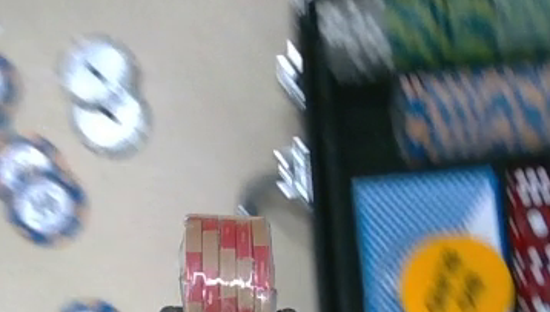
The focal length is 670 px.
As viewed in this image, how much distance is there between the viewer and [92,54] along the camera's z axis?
14.15 inches

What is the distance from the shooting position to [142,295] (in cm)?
33.3

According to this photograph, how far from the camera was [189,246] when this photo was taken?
133 millimetres

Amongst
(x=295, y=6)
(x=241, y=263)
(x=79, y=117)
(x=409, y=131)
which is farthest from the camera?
(x=79, y=117)

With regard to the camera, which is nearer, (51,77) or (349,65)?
(349,65)

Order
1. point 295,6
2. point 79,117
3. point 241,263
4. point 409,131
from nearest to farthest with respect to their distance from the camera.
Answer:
point 241,263, point 409,131, point 295,6, point 79,117

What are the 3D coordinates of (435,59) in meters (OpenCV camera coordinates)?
(0.073, -0.043, 0.317)

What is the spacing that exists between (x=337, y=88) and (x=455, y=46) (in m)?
0.056

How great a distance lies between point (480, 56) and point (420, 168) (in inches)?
2.24

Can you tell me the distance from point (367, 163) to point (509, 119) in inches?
2.52

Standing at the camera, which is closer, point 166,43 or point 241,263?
point 241,263

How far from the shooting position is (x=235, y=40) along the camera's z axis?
36.3cm

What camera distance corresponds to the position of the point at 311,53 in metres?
0.321

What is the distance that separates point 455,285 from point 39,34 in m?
0.252

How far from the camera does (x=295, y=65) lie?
12.72 inches

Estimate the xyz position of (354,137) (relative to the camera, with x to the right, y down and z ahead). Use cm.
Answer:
(3.7, -0.8, 32.1)

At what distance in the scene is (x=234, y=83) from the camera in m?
0.357

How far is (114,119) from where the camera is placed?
0.352 meters

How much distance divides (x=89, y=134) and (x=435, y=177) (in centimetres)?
17.7

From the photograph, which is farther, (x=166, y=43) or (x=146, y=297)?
(x=166, y=43)

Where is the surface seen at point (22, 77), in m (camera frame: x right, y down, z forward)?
(-0.137, -0.042, 0.362)

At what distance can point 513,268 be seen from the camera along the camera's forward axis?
0.996ft

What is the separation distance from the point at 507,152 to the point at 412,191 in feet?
0.153
